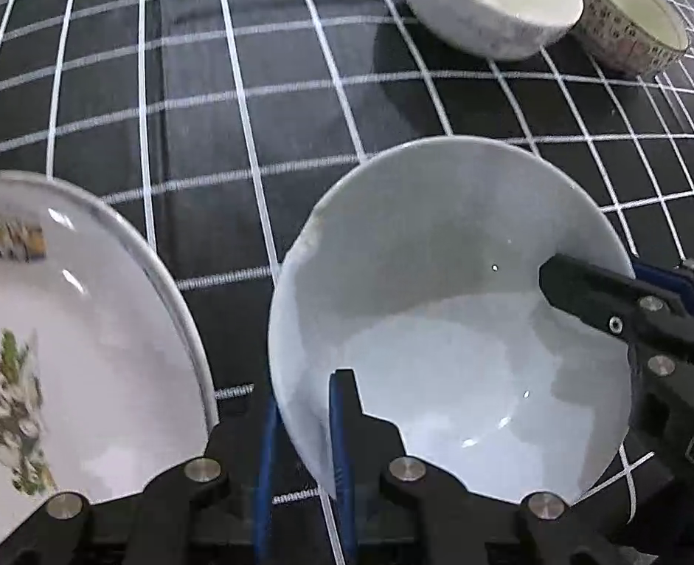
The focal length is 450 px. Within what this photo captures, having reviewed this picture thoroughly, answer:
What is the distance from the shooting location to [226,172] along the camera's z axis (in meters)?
0.196

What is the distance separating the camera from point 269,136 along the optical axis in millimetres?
205

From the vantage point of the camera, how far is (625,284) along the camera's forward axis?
120 mm

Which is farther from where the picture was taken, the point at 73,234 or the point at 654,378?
the point at 73,234

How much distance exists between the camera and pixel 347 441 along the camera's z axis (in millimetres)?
94

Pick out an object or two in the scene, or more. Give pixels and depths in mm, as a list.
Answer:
- desk (223, 62): 213 mm
- pale bowl (451, 313): 162 mm
- flowered plate (1, 379): 133 mm

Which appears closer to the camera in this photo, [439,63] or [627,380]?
[627,380]

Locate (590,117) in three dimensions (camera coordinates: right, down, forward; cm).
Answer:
(16.2, -10.4, 25.2)

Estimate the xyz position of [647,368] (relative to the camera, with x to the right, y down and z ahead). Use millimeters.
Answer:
(71, 21, 88)

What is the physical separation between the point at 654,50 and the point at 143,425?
0.356 meters

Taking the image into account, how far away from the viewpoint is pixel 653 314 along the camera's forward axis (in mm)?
107

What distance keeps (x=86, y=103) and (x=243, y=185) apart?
0.101 metres

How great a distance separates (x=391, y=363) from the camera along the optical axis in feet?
0.505

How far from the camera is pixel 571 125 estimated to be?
9.68 inches

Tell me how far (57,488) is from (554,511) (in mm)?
158

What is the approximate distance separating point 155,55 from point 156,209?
3.78 inches

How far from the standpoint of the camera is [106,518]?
66 mm

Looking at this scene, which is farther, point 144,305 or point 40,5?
point 40,5
